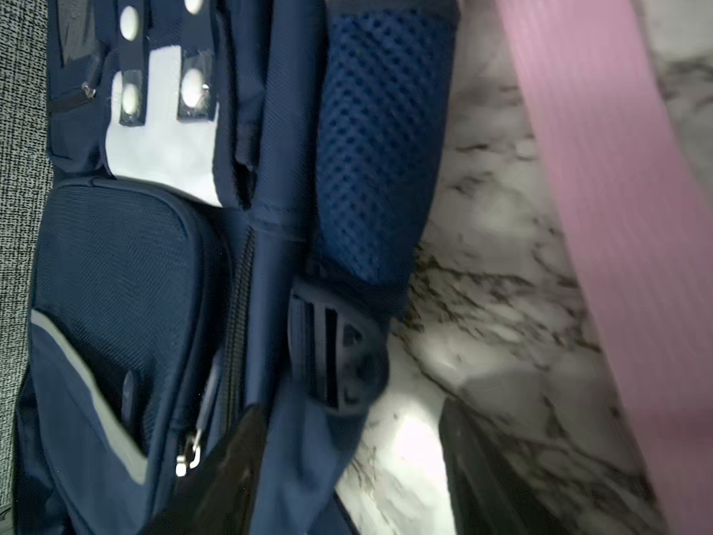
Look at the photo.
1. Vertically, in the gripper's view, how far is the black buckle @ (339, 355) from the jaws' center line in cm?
2.7 centimetres up
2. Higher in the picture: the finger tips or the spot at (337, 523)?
the finger tips
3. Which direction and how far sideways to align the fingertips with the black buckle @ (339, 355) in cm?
0.5 centimetres to the left
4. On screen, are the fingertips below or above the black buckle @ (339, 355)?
below
